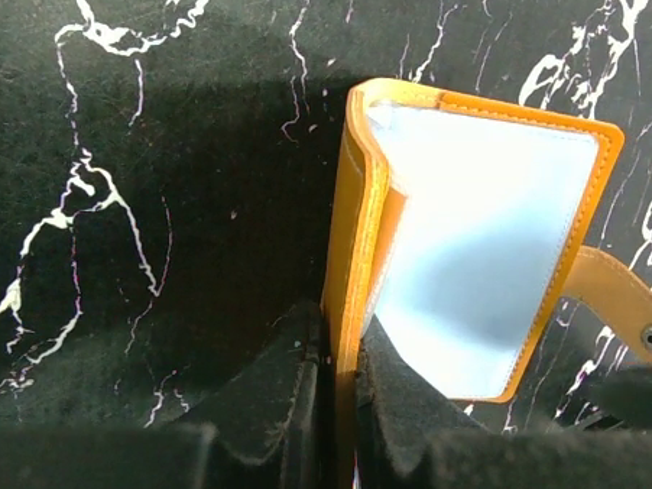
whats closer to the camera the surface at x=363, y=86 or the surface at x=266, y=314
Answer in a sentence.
Between the surface at x=363, y=86 and the surface at x=266, y=314, the one closer to the camera is the surface at x=363, y=86.
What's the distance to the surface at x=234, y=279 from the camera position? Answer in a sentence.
Relative to the camera, the surface at x=234, y=279 sits at a depth of 166 mm.
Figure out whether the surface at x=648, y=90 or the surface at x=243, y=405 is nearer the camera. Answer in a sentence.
Looking at the surface at x=243, y=405 and the surface at x=648, y=90, the camera sits closer to the surface at x=243, y=405.
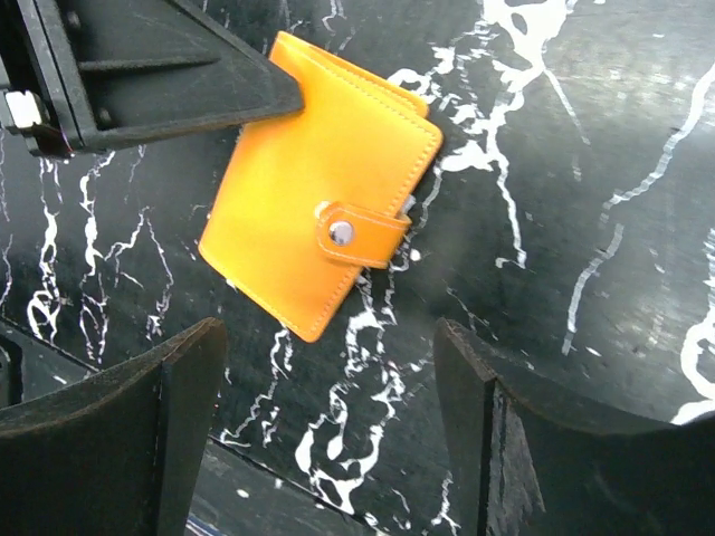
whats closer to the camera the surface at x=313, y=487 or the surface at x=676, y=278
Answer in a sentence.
Between the surface at x=313, y=487 and the surface at x=676, y=278, the one closer to the camera is the surface at x=676, y=278.
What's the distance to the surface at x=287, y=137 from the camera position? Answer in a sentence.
Relative to the camera, the surface at x=287, y=137 sits at a depth of 199 mm.
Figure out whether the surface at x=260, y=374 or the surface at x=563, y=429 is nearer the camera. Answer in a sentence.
Looking at the surface at x=563, y=429 and the surface at x=260, y=374, the camera sits closer to the surface at x=563, y=429.
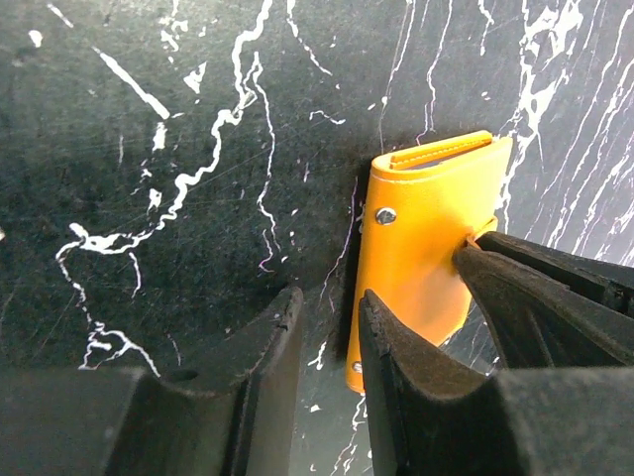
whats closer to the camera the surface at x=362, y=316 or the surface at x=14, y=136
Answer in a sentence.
Between the surface at x=362, y=316 and the surface at x=14, y=136, the one closer to the camera is the surface at x=14, y=136.
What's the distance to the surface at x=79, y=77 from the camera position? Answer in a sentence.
Relative to the camera, the surface at x=79, y=77 sits at a depth of 83 mm.
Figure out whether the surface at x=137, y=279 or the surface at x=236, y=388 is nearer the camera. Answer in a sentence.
Looking at the surface at x=236, y=388 and the surface at x=137, y=279, the camera sits closer to the surface at x=236, y=388.
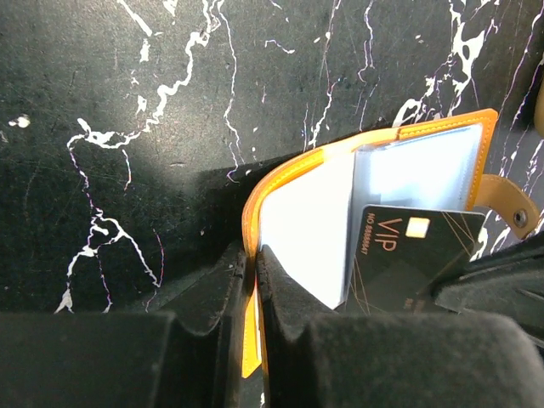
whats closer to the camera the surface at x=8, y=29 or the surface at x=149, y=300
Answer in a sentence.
Between the surface at x=8, y=29 and the surface at x=149, y=300, the one closer to the camera is the surface at x=8, y=29.
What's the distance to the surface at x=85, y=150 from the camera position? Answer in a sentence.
Relative to the camera, the surface at x=85, y=150 sits at a depth of 105 mm.
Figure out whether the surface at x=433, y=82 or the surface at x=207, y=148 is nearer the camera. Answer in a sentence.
Looking at the surface at x=207, y=148 and the surface at x=433, y=82, the camera sits closer to the surface at x=207, y=148.
